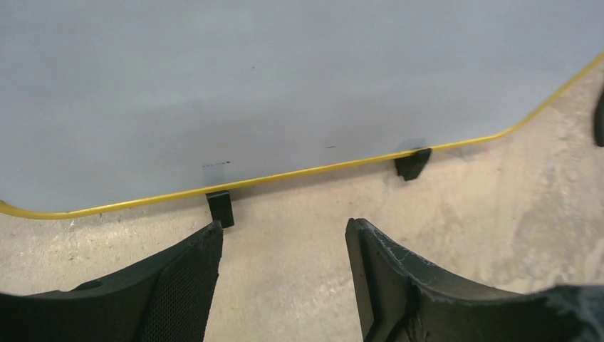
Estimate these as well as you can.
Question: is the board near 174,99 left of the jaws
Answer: Yes

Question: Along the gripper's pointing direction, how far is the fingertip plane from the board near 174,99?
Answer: Roughly 2.6 centimetres

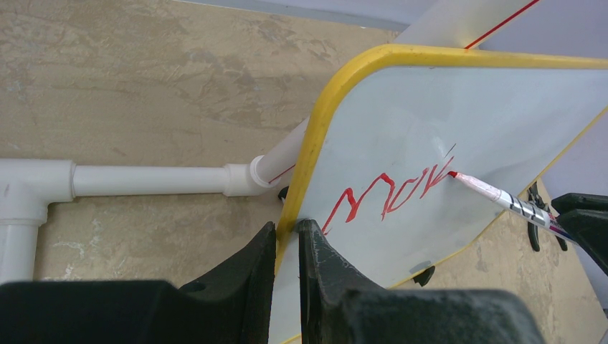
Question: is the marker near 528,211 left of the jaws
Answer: No

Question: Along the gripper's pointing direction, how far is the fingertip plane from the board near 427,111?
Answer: Roughly 3.1 centimetres

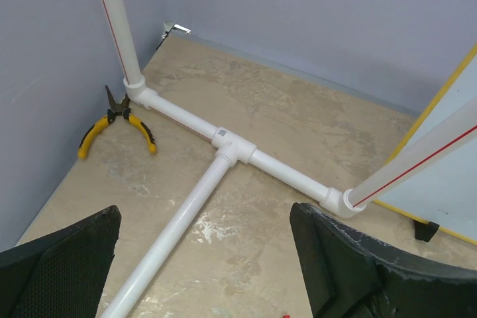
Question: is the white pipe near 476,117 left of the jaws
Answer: No

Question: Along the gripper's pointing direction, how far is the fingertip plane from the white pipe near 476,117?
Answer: Roughly 8.2 centimetres

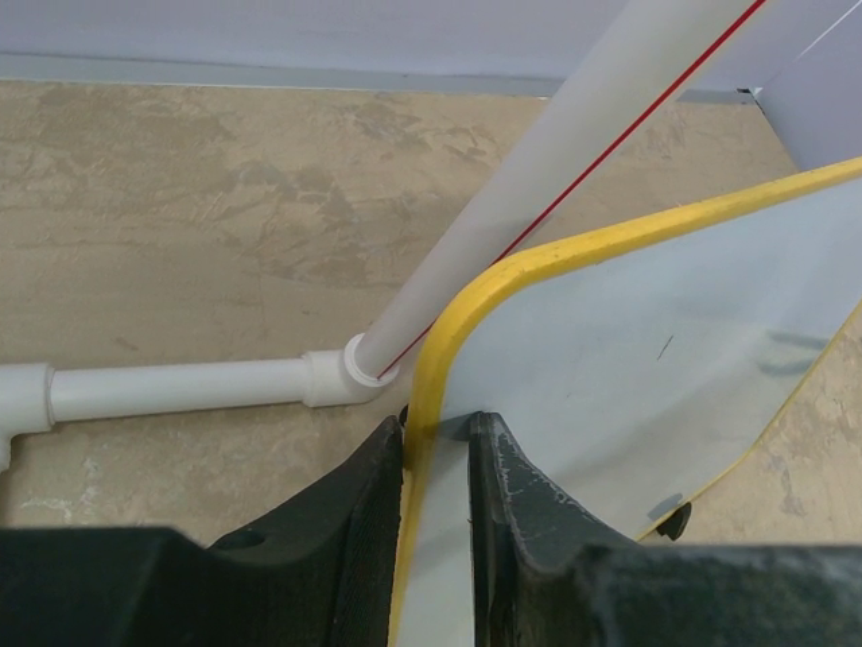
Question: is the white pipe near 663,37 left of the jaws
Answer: No

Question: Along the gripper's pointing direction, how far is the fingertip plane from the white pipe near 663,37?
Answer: Roughly 5.8 centimetres

